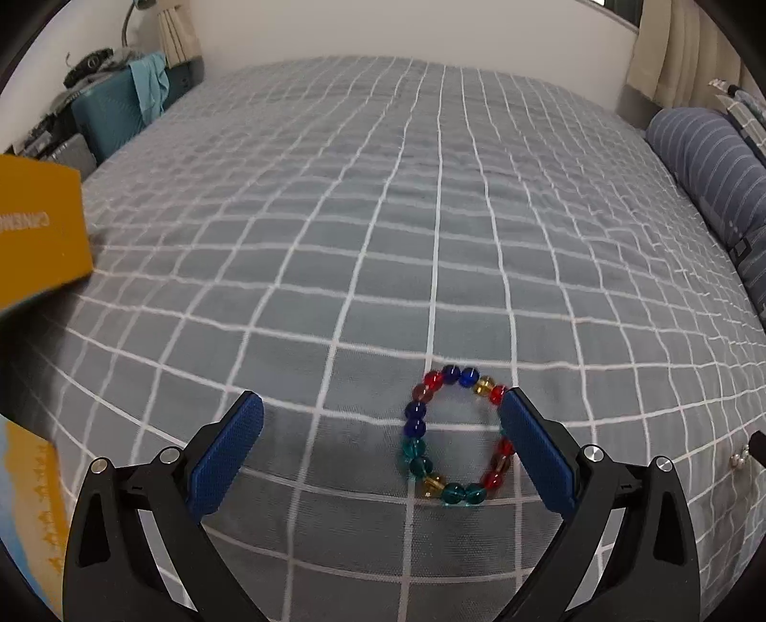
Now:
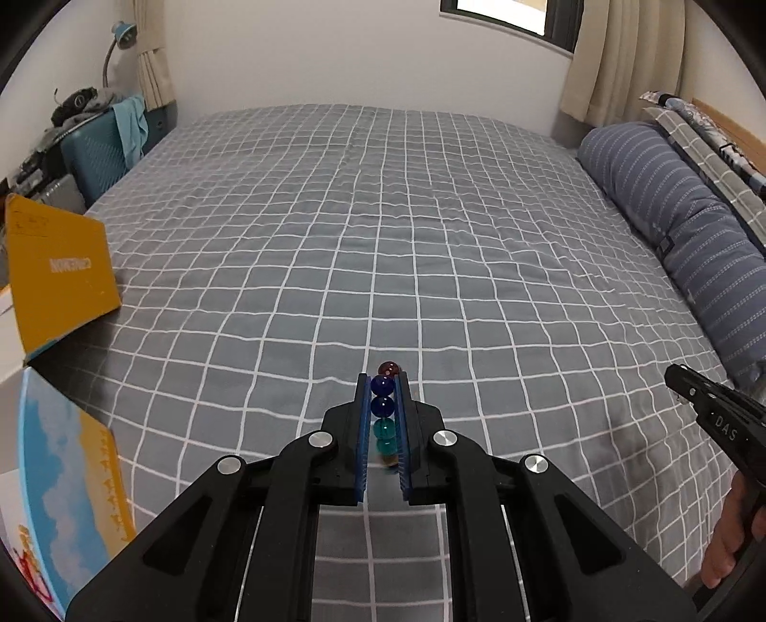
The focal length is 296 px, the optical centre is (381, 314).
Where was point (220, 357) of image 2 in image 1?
[181, 356]
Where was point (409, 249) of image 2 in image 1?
[484, 206]
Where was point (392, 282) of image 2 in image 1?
[463, 249]
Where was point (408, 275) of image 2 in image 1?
[486, 242]
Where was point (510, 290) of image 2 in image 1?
[614, 279]
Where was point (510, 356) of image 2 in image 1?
[630, 380]
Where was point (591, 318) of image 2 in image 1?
[696, 328]
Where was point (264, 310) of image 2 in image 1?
[263, 280]
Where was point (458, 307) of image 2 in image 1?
[560, 296]
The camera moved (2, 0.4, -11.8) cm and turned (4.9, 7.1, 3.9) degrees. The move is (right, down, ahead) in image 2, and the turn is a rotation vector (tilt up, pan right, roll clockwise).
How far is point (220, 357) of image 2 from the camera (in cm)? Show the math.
In image 1: (181, 356)
Lens distortion: too large to triangulate
Depth by eye ≈ 24.3 cm
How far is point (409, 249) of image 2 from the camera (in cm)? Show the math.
In image 1: (484, 206)
Lens distortion: too large to triangulate
Depth by eye ≈ 38.5 cm
